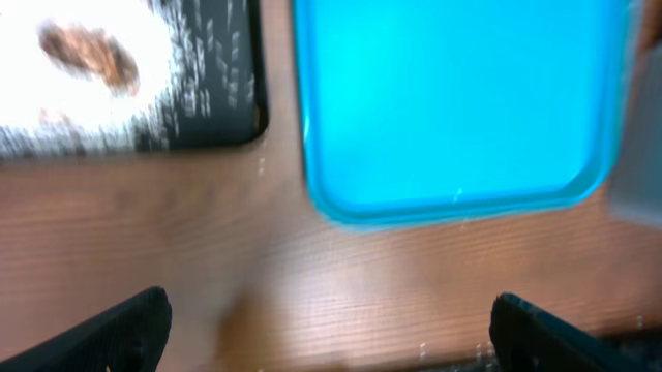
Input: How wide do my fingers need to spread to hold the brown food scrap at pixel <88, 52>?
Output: 3.3 cm
